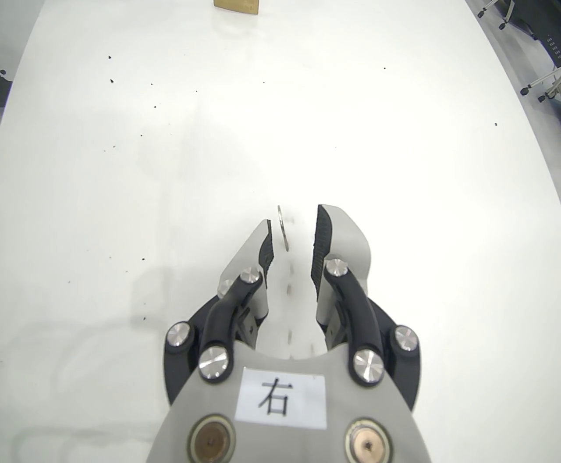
The spot at pixel (233, 170) has a depth from the camera of 156 millimetres.
Seen from the camera, of the spot at pixel (225, 204) and the spot at pixel (322, 111) the further one is the spot at pixel (322, 111).
The depth of the spot at pixel (388, 188) is 176 millimetres.
The spot at pixel (239, 24) and the spot at pixel (225, 204) are 185 millimetres apart.
